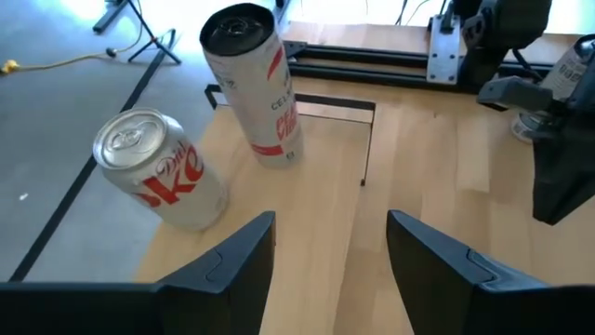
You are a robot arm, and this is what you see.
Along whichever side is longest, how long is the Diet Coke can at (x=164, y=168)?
132 millimeters
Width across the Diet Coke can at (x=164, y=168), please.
64 millimeters
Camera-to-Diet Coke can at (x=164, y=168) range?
223 millimeters
